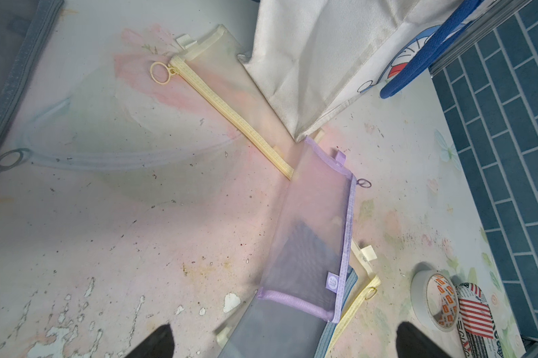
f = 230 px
Relative to the gripper, is the tape roll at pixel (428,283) on the left side?
A) No
B) Yes
=> A
quick check: the lilac pouch to the left of gripper?
A) Yes
B) No
=> B
